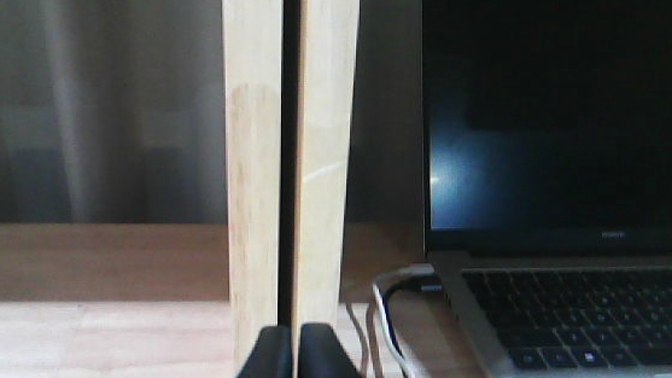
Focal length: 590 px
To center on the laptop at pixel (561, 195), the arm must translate right.
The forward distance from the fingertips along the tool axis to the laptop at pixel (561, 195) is 0.344 m.
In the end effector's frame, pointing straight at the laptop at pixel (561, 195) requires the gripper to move down.
